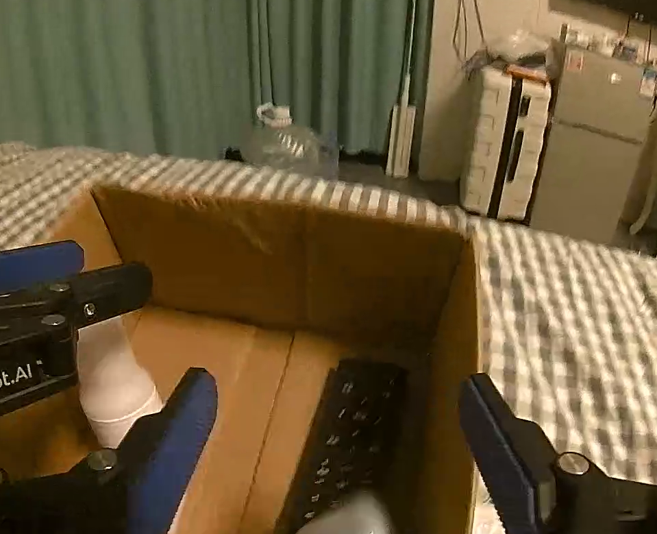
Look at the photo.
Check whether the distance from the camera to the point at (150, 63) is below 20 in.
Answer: no
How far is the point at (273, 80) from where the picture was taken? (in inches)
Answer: about 81.6 in
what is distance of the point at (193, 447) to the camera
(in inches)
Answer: about 3.7 in
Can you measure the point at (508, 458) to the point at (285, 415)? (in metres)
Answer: about 0.180 m
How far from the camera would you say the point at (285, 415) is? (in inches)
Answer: about 9.5 in
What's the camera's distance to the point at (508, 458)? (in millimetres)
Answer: about 79 mm
